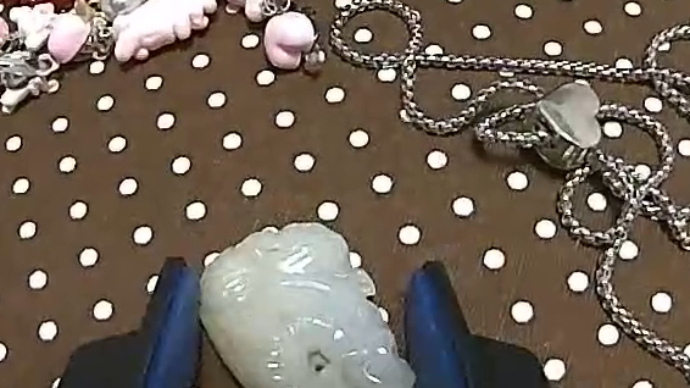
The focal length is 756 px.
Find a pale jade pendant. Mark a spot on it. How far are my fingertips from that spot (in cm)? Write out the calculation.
Where the fingertips would meet: at (306, 302), depth ≈ 12.9 cm
Pale jade pendant: at (307, 348), depth ≈ 11.6 cm
Forward = object depth - fingertip depth = 11.6 - 12.9 = -1.3 cm
Right of the fingertips ≈ 0.0 cm
Down from the fingertips ≈ 0.4 cm
Total distance = √(forward² + right² + down²) = √((-1.3)² + 0.0² + 0.4²) = 1.4 cm
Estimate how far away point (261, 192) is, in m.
0.148
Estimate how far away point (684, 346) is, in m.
0.116
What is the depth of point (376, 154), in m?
0.150
